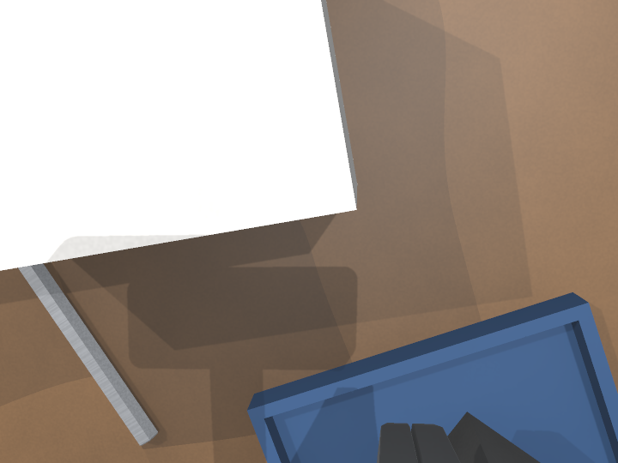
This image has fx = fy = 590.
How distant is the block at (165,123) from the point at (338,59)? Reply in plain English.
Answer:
The 3D distance between the point at (338,59) and the block at (165,123) comes to 0.076 meters.
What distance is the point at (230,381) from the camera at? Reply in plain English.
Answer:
Looking through the camera, the point at (230,381) is about 0.167 meters away.
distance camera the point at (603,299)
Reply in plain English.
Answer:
Relative to the camera, the point at (603,299) sits at a depth of 0.155 meters.
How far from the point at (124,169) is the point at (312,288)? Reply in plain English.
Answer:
The distance from the point at (312,288) to the point at (124,169) is 0.081 meters.
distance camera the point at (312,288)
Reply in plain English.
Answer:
The camera depth at the point at (312,288) is 0.161 meters.
